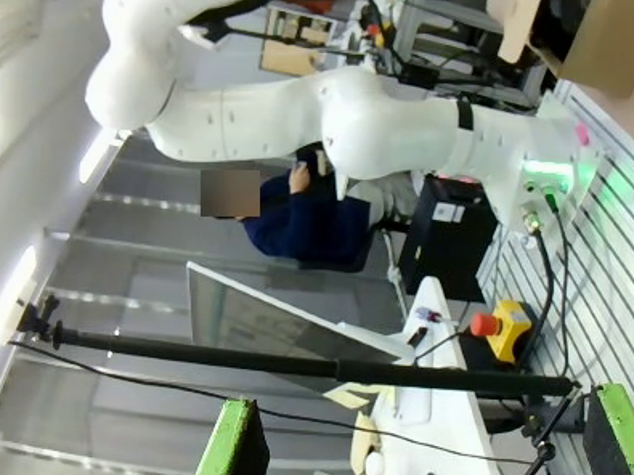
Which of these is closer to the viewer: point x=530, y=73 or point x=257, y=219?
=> point x=530, y=73
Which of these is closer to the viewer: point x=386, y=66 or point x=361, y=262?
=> point x=386, y=66
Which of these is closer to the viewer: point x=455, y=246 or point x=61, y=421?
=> point x=455, y=246
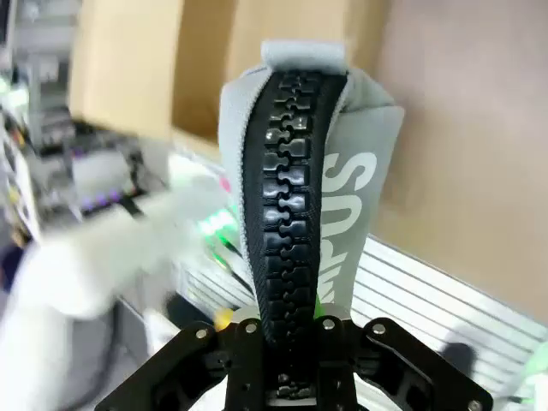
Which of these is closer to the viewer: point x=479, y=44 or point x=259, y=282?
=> point x=259, y=282
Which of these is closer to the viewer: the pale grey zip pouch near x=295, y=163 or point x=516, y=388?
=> the pale grey zip pouch near x=295, y=163
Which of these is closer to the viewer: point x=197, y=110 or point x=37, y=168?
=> point x=197, y=110
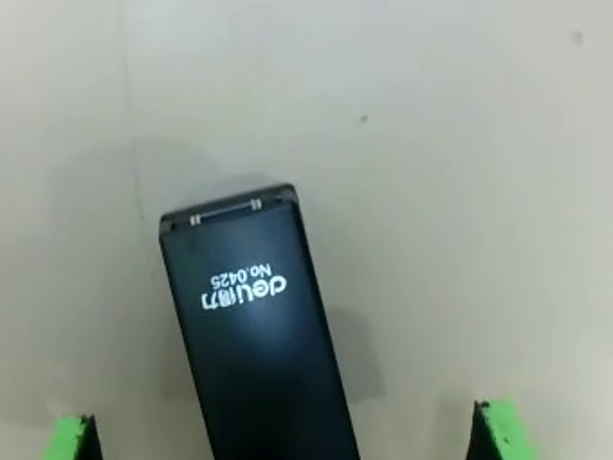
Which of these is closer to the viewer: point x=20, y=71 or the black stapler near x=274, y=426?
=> the black stapler near x=274, y=426
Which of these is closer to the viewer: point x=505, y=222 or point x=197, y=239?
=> point x=197, y=239
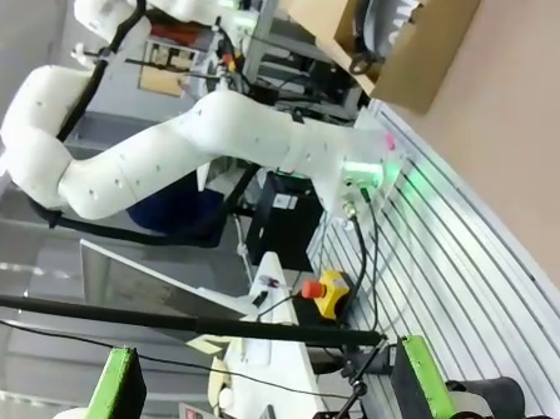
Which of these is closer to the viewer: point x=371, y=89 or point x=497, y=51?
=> point x=497, y=51
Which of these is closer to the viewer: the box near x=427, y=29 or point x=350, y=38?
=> the box near x=427, y=29
